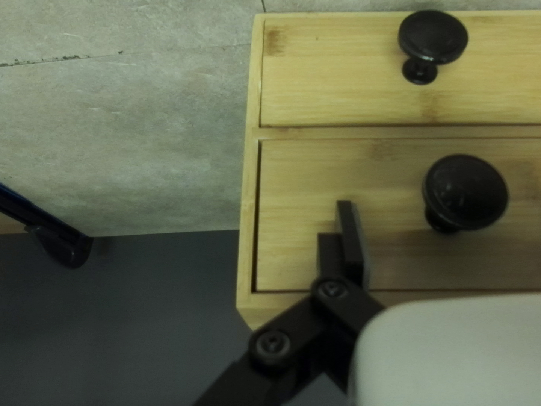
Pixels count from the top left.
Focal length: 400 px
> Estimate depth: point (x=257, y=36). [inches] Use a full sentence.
The distance between the lens and point (x=257, y=36) is 8.3 in.
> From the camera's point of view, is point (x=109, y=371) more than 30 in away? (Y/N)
N
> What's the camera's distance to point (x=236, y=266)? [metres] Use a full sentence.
The z-distance from the camera to point (x=236, y=266) is 0.538 m.
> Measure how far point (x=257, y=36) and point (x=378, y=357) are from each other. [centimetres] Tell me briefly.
Straight-line distance, point (x=257, y=36) to point (x=378, y=357): 18.4 cm.
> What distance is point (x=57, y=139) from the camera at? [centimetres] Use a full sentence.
In this image, the depth of point (x=57, y=139) is roughly 35.1 cm.
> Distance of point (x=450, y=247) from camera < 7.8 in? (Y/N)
Y
